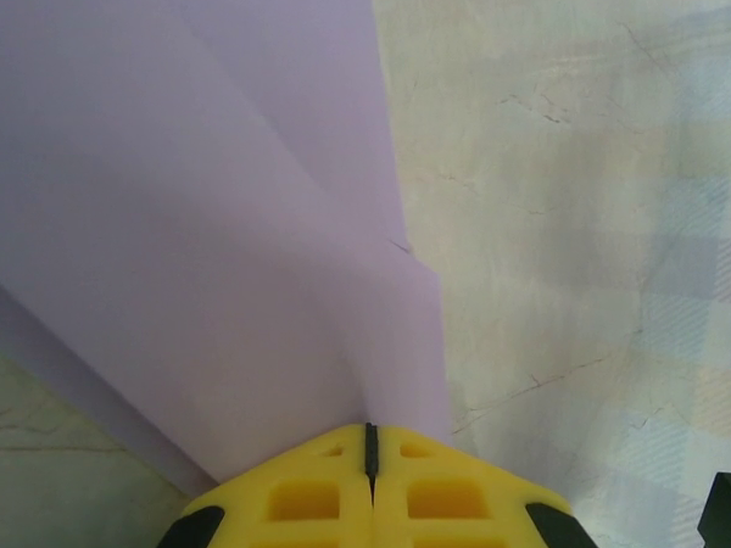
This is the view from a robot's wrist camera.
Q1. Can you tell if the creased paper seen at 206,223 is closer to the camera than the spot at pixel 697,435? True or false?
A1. True

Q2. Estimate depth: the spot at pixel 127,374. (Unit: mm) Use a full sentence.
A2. Along the camera's viewing axis, the spot at pixel 127,374 is 64 mm out.

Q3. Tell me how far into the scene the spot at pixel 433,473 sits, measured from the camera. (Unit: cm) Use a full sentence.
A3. The range from the camera to the spot at pixel 433,473 is 7.2 cm.

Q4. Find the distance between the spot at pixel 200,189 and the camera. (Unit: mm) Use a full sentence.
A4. The camera sees the spot at pixel 200,189 at a depth of 68 mm.

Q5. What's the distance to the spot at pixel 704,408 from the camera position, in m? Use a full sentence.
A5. Relative to the camera, the spot at pixel 704,408 sits at a depth of 0.335 m.

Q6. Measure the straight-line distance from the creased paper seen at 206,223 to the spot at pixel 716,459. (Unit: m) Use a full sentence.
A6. The direct distance between the creased paper seen at 206,223 and the spot at pixel 716,459 works out to 0.484 m.

